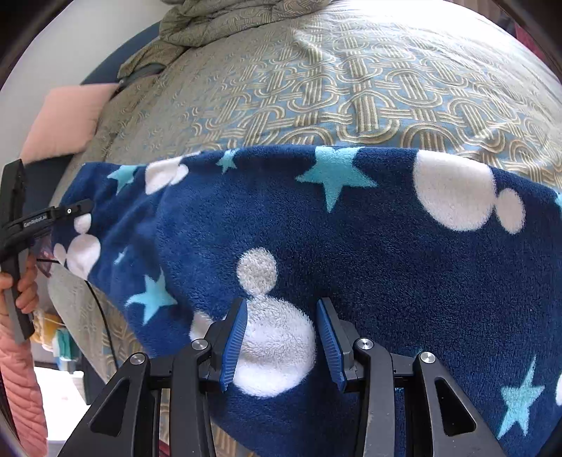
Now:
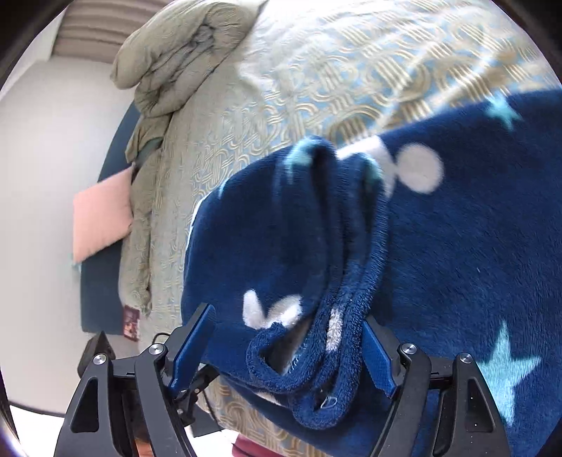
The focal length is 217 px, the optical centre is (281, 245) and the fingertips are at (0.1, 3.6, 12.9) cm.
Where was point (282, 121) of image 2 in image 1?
[342, 96]
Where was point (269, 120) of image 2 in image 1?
[326, 87]
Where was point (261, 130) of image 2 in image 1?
[310, 92]
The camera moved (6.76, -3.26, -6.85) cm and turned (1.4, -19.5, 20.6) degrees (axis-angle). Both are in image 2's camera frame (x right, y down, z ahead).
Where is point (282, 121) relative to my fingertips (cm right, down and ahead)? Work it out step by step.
Same point in image 1: (342, 96)
Lens distortion: significant, but it mostly cancels in the depth
Without the rotation = (342, 96) rotated by (-1.4, 19.5, -20.6) degrees = (363, 60)
Shift in x = 363 - 282 = 81 px
Pixels from centre = 363 - 281 = 82 px
Depth = (focal length · move right - pixels from centre · move ahead) / shift = (217 · 6.76 - 82 · (-6.85)) / 81 = (1466.92 - (-561.7)) / 81 = 2028.62 / 81 = 25.0 cm
Right of the camera ≈ 0.1 cm
Down from the camera ≈ -16.3 cm
From the fingertips = (right, down, depth) - fingertips = (0.1, -16.3, 25.0) - (0.1, 3.6, 12.9) = (0.0, -19.9, 12.1) cm
Between the fingers? no
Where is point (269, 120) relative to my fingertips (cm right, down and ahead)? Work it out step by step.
Same point in image 1: (326, 87)
Lens distortion: significant, but it mostly cancels in the depth
Without the rotation = (326, 87) rotated by (-1.4, 19.5, -20.6) degrees = (342, 62)
Shift in x = 342 - 269 = 73 px
Pixels from centre = 342 - 281 = 61 px
Depth = (focal length · move right - pixels from centre · move ahead) / shift = (217 · 6.76 - 61 · (-6.85)) / 73 = (1466.92 - (-417.85)) / 73 = 1884.77 / 73 = 25.8 cm
Right of the camera ≈ -1.7 cm
Down from the camera ≈ -16.9 cm
From the fingertips = (right, down, depth) - fingertips = (-1.7, -16.9, 25.8) - (0.1, 3.6, 12.9) = (-1.8, -20.5, 12.9) cm
Between the fingers? no
